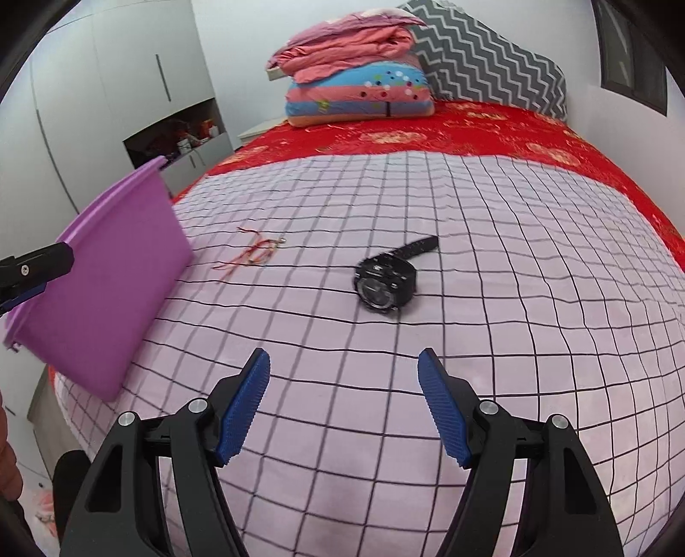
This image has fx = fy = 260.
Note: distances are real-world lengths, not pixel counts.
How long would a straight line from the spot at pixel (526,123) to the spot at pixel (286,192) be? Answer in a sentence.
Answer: The spot at pixel (286,192) lies at a distance from the spot at pixel (526,123) of about 1286mm.
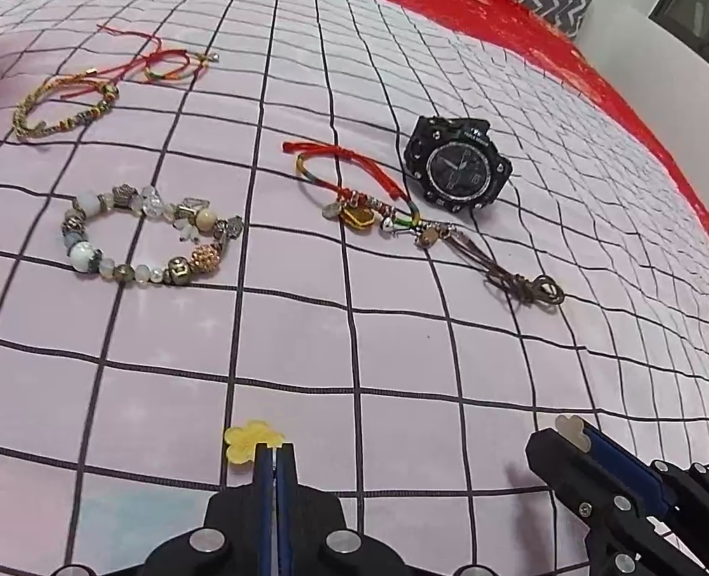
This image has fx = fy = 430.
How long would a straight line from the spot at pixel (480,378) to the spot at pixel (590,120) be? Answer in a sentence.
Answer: The spot at pixel (590,120) lies at a distance from the spot at pixel (480,378) of about 661mm.
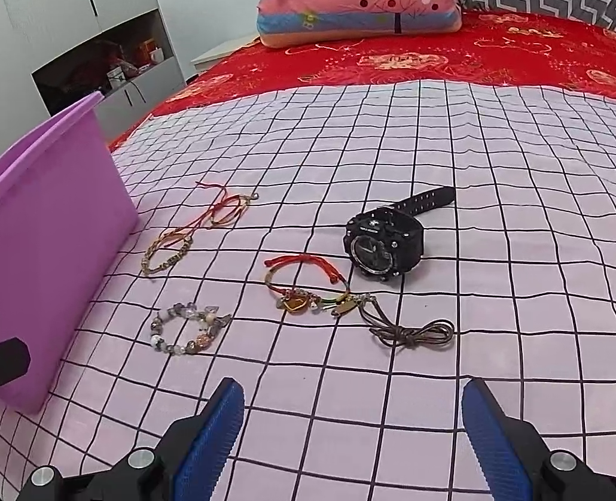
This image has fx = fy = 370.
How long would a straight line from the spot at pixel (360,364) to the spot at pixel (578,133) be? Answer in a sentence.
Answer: The spot at pixel (578,133) lies at a distance from the spot at pixel (360,364) of about 492mm.
